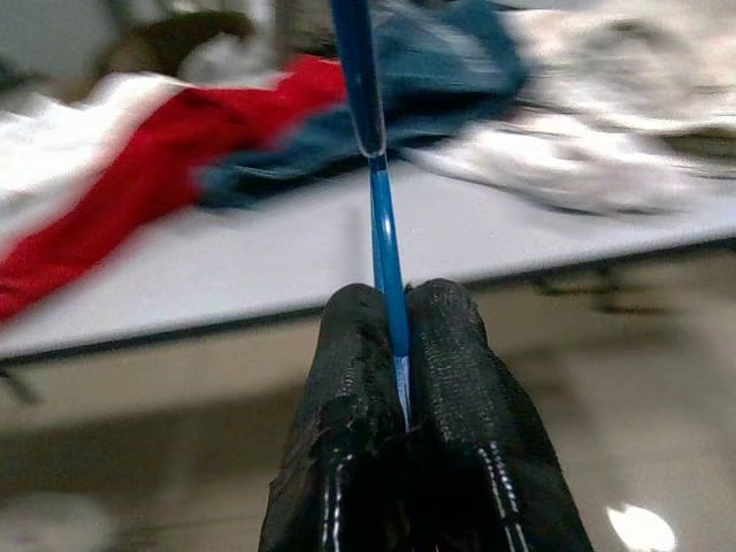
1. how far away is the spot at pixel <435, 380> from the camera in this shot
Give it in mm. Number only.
64
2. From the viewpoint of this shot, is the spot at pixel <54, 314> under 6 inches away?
Nope
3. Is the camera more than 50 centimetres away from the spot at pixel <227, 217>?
Nope
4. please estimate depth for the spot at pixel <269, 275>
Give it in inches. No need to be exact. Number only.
13
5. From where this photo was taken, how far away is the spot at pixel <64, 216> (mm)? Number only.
363
